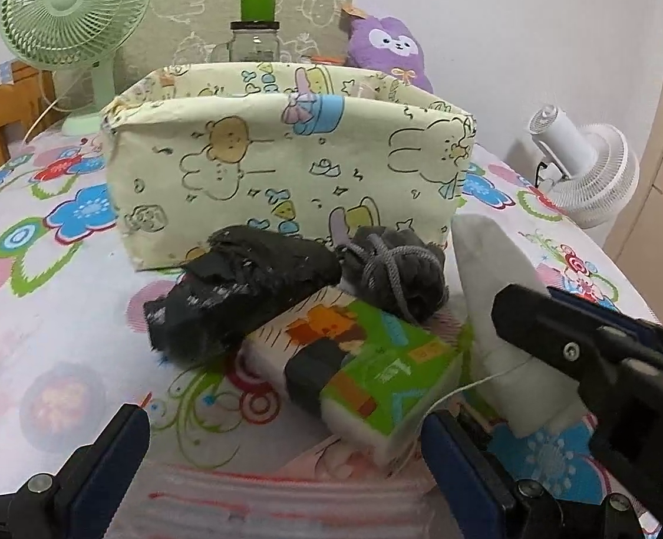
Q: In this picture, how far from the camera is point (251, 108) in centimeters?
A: 14.6 centimetres.
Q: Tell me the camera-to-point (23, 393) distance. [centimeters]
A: 11.7 centimetres.
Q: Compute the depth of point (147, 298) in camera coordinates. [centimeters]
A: 17.7 centimetres.
